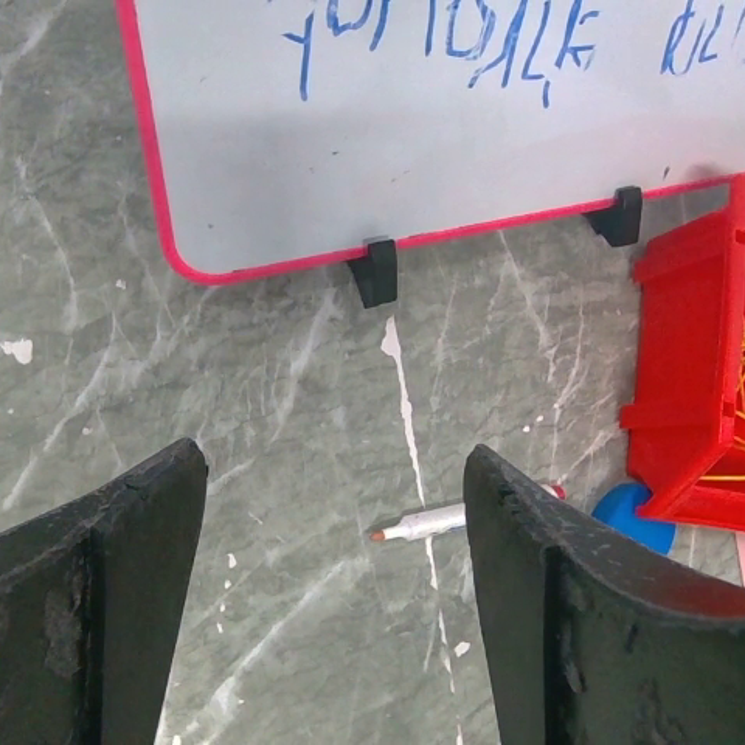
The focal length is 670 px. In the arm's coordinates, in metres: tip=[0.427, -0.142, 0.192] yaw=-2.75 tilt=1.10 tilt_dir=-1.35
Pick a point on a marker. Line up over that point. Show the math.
Marker: at (436, 520)
Where the gripper would land: (227, 478)
Gap right in the picture ≈ 0.105 m
Gap up in the picture ≈ -0.019 m
Picture right, in the arm's axes = (cos(yaw), sin(yaw)) = (cos(-2.75), sin(-2.75)) = (-0.924, -0.382)
Picture up, in the arm's axes = (-sin(yaw), cos(yaw)) = (0.382, -0.924)
Move = gap right · picture right + gap up · picture up = 0.105 · (-0.924, -0.382) + (-0.019) · (0.382, -0.924) = (-0.104, -0.023) m
New position = tip + move = (0.427, -0.142) + (-0.104, -0.023) = (0.323, -0.165) m
Length of the move = √((-0.104)² + (-0.023)²) = 0.107 m
Lined up before moving (within 0.02 m)? 0.107 ≥ 0.02, so no
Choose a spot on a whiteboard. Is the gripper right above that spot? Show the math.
Whiteboard: at (354, 123)
Where the gripper would land: (227, 478)
Gap right in the picture ≈ 0.034 m
Gap up in the picture ≈ 0.143 m
Picture right, in the arm's axes = (cos(yaw), sin(yaw)) = (cos(-2.75), sin(-2.75)) = (-0.924, -0.382)
Picture up, in the arm's axes = (-sin(yaw), cos(yaw)) = (0.382, -0.924)
Move = gap right · picture right + gap up · picture up = 0.034 · (-0.924, -0.382) + 0.143 · (0.382, -0.924) = (0.023, -0.145) m
New position = tip + move = (0.427, -0.142) + (0.023, -0.145) = (0.450, -0.287) m
Length of the move = √(0.023² + (-0.145)²) = 0.147 m
Lined up (within 0.02 m)? 0.147 ≥ 0.02, so no
